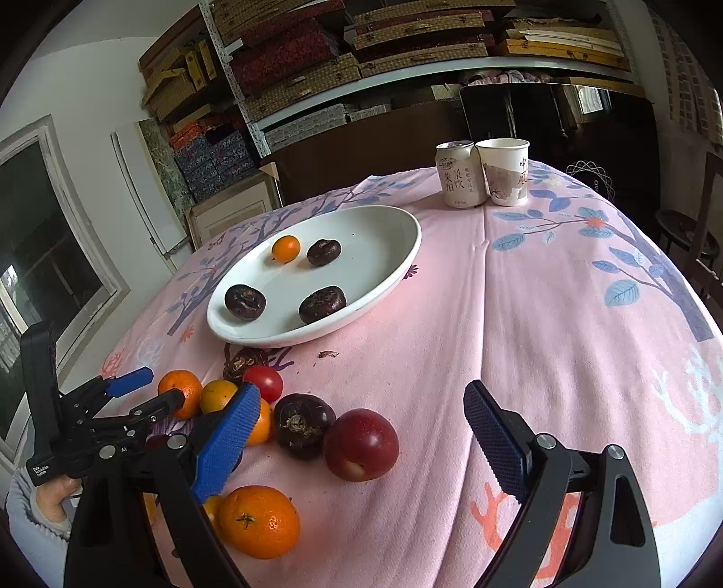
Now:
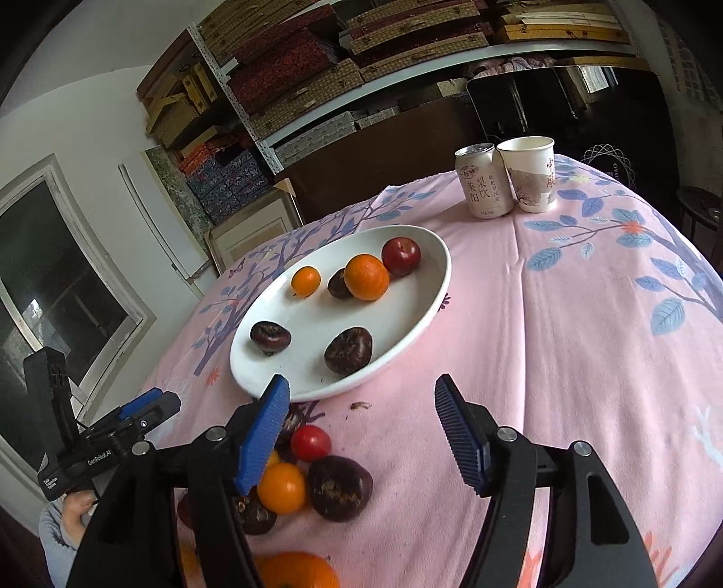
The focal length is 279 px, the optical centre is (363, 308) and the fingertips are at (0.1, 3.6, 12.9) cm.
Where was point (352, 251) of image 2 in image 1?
[332, 224]
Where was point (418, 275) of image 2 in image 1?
[390, 248]
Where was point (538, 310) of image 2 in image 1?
[498, 281]
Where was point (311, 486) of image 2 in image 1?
[277, 420]
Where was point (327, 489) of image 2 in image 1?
[292, 423]
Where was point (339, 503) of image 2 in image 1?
[303, 436]
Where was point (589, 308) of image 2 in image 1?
[546, 282]
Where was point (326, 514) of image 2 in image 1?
[290, 447]
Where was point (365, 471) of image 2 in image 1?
[329, 407]
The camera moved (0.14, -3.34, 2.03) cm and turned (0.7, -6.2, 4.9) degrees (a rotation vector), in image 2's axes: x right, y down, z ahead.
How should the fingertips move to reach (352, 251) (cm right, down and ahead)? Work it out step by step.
In image 1: (332, 224)
Lens distortion: too large to triangulate
Depth by eye ≈ 37.3 cm
Right of the camera = (x - centre x) · depth / focal length = (352 - 363) · 37.3 / 279 = -1.5 cm
Down from the camera = (y - centre y) · depth / focal length = (251 - 308) · 37.3 / 279 = -7.6 cm
Offset = (right, down, depth) - fingertips = (-1.5, -7.6, 37.3) - (0.1, 3.6, 12.9) = (-1.6, -11.2, 24.4) cm
Would closing now pinch that exact spot? no
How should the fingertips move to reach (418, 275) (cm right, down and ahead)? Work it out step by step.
In image 1: (390, 248)
Lens distortion: small
With the camera's turn undone = (390, 248) rotated by (-0.7, 6.2, -4.9) degrees = (416, 247)
Shift in y = 247 - 275 = -28 px
Pixels from centre = 247 - 308 = -61 px
Depth = (focal length · move down - pixels from centre · move ahead) / shift = (279 · (-3.34) - (-61) · 2.03) / (-28) = (-931.86 - (-123.83)) / (-28) = -808.03 / (-28) = 28.9 cm
Right of the camera = (x - centre x) · depth / focal length = (418 - 363) · 28.9 / 279 = 5.7 cm
Down from the camera = (y - centre y) · depth / focal length = (275 - 308) · 28.9 / 279 = -3.4 cm
Offset = (right, down, depth) - fingertips = (5.7, -3.4, 28.9) - (0.1, 3.6, 12.9) = (5.6, -7.0, 16.0) cm
Would closing now pinch that exact spot? no
